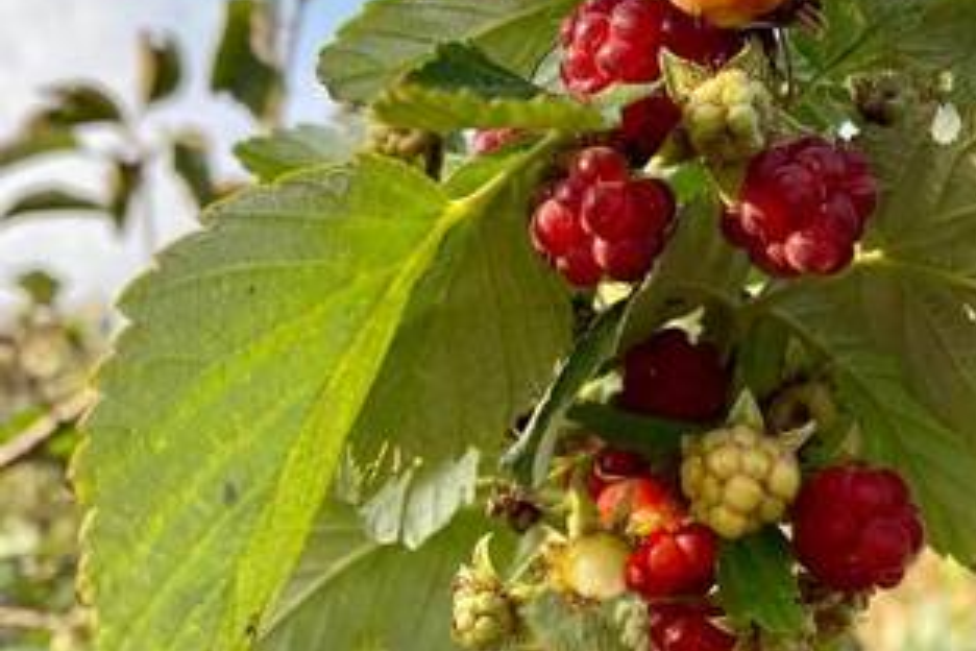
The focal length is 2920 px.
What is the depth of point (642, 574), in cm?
36.4
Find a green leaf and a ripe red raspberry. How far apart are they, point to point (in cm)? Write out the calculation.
Green leaf: pixel (254, 414), depth ≈ 34.5 cm
Ripe red raspberry: pixel (633, 42), depth ≈ 34.4 cm
Offset in the image plane ≈ 6.3 cm
Depth offset = 34.5 − 34.4 = 0.1 cm
Straight-line distance = √(offset in the image plane² + depth offset²) = √(6.3² + 0.1²) = 6.3 cm
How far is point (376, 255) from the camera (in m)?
0.346
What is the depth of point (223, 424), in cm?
34.5
